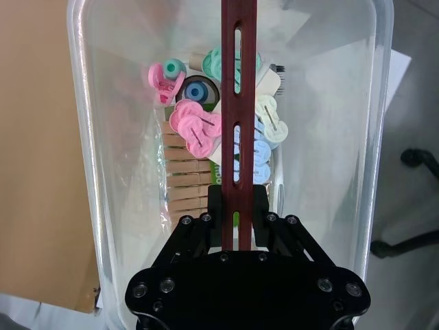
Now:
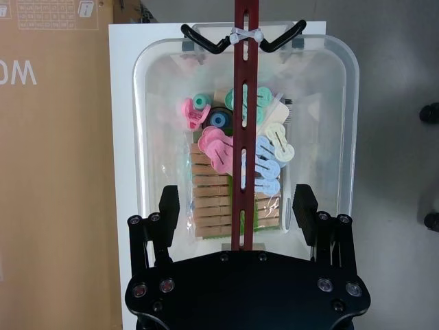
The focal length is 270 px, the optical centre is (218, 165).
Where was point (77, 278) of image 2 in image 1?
[57, 232]
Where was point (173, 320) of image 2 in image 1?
on the gripper
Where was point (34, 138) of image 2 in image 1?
[50, 65]
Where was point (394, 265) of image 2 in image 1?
hidden
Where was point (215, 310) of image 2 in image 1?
on the gripper
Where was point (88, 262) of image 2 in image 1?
[74, 220]
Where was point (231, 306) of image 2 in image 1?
on the gripper
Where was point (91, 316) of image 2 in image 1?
[62, 275]
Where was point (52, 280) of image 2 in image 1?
[26, 228]
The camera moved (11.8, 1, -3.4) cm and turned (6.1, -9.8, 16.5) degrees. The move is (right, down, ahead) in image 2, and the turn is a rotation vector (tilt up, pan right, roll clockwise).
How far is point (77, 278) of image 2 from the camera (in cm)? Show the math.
Same point in image 1: (57, 232)
Lens distortion: small
Corrected for the turn = (57, 232) rotated by (-6.1, 9.8, -16.5) degrees = (137, 292)
Shift in x = 137 - 77 = 60 px
Pixels from centre = 137 - 218 = -81 px
Depth = (focal length × move right - pixels from centre × move ahead) / shift = (270 × 11.8 - (-81) × (-3.4)) / 60 = (3186 - 275.4) / 60 = 2910.6 / 60 = 48.5 cm
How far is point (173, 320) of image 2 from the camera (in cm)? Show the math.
Same point in image 1: it moves with the camera, so can't triangulate
Depth ≈ 9.6 cm
